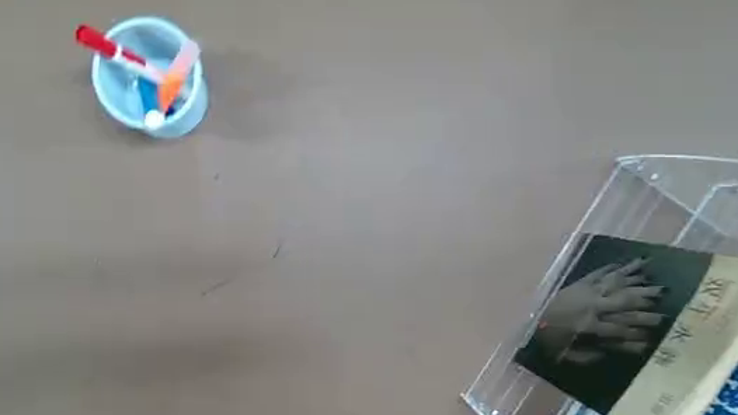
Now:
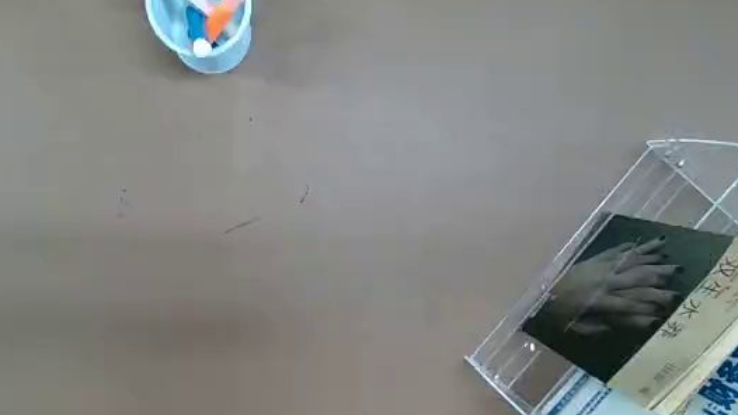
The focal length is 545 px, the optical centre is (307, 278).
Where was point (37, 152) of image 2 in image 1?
[1, 234]
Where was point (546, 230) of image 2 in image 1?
[527, 258]
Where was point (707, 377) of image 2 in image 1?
[709, 403]
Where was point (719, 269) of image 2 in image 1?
[704, 289]
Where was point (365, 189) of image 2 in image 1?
[339, 237]
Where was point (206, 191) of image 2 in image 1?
[178, 256]
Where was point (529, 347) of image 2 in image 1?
[523, 379]
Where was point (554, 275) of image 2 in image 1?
[542, 302]
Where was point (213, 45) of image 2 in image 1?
[168, 113]
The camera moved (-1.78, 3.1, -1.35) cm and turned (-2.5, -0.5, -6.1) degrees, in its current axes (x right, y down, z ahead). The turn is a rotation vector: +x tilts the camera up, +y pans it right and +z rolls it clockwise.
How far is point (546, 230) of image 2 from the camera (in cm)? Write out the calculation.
In image 1: (527, 258)
Lens distortion: small
With the camera's turn undone = (527, 258) rotated by (2.5, 0.5, 6.1) degrees = (535, 258)
Parallax in y = 258 − 230 = 28 px
Pixels from centre = 258 − 278 = -20 px
Depth = (focal length × move down − pixels from centre × move ahead) / parallax = (545 × 3.1 − (-20) × (-1.35)) / 28 = (1689.5 − 27) / 28 = 1662.5 / 28 = 59.4 cm
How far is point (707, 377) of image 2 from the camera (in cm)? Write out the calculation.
In image 1: (709, 403)
Lens distortion: small
With the camera's turn undone = (709, 403) rotated by (2.5, 0.5, 6.1) degrees = (698, 421)
Parallax in y = 421 − 377 = 44 px
Pixels from centre = 421 − 278 = 143 px
Depth = (focal length × move down − pixels from centre × move ahead) / parallax = (545 × 3.1 − 143 × (-1.35)) / 44 = (1689.5 − (-193.05)) / 44 = 1882.55 / 44 = 42.8 cm
